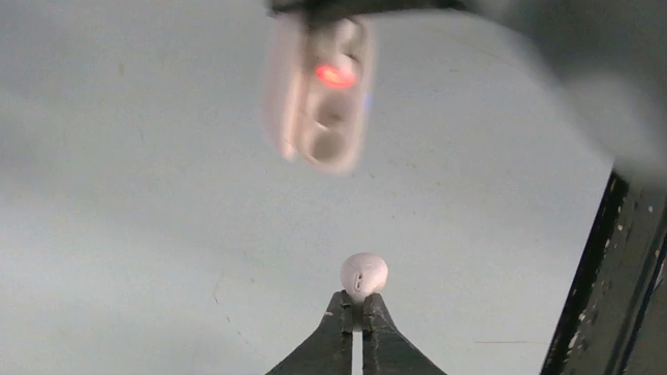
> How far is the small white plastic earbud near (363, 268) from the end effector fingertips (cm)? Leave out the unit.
1.3
